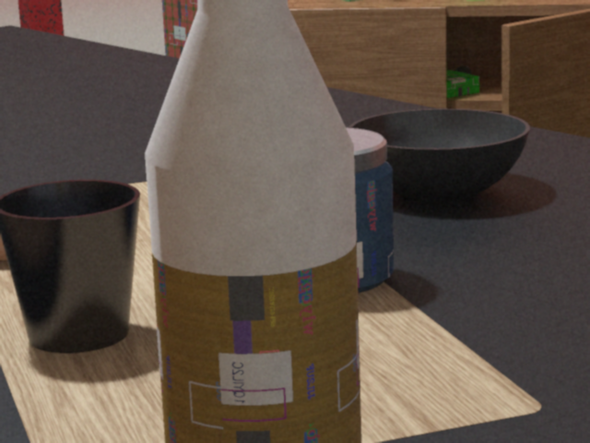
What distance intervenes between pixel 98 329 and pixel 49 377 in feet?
0.15

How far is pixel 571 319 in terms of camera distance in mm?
849

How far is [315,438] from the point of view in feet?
1.66

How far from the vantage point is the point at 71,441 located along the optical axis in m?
0.71

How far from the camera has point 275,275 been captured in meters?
0.48

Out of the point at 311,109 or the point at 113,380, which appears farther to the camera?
the point at 113,380

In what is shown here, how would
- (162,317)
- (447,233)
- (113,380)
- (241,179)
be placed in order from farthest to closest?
(447,233) > (113,380) > (162,317) > (241,179)

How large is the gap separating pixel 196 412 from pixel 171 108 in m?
0.11

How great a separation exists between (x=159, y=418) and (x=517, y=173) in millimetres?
539

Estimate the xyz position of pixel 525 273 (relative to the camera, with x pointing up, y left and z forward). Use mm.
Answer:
(-35, -154, 934)

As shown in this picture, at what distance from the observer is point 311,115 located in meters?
0.48

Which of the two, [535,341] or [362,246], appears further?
[362,246]

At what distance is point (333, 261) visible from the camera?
0.49 meters

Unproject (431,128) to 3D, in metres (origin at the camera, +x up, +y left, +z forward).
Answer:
(0.079, -0.117, 1.193)

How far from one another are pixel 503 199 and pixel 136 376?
42.1 centimetres

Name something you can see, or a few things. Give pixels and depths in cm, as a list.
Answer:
- bowl (447,164): 106.3 cm

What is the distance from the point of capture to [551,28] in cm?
207.7

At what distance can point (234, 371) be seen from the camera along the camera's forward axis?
1.621ft
